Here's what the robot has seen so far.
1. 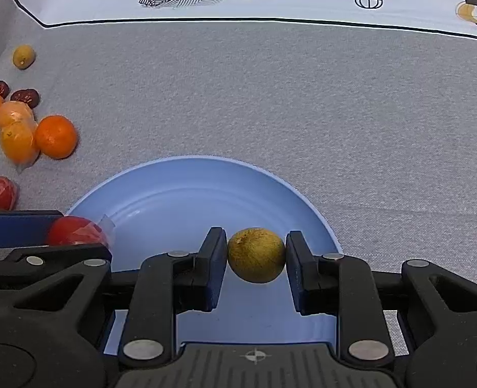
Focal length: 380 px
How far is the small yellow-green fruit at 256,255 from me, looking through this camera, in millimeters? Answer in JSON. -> {"result_mm": 134}
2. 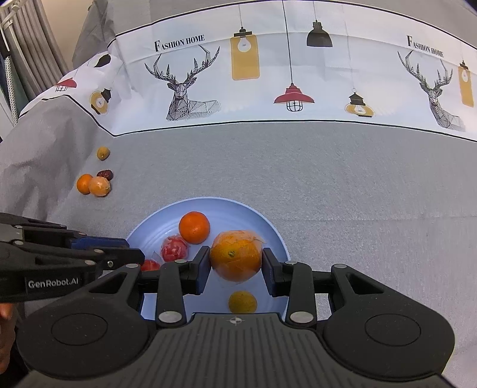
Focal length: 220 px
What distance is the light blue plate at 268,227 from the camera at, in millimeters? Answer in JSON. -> {"result_mm": 234}
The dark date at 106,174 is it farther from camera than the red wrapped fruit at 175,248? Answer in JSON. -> {"result": true}
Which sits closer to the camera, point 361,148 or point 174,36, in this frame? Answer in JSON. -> {"result": "point 361,148"}
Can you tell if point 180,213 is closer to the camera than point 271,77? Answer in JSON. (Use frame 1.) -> {"result": true}
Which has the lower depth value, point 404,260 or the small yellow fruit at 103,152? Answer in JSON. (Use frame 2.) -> {"result": "point 404,260"}
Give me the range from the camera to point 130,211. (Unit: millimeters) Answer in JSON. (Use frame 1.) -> {"result_mm": 267}
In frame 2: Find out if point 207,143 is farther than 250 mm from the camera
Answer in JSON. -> {"result": true}
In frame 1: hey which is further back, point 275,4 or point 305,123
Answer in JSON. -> {"result": "point 275,4"}
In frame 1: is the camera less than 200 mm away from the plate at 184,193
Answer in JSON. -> {"result": false}
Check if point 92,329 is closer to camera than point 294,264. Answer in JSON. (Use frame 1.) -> {"result": true}
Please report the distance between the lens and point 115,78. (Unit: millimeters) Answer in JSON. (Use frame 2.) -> {"result_mm": 463}
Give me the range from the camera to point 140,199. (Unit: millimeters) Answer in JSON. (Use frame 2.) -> {"result_mm": 323}
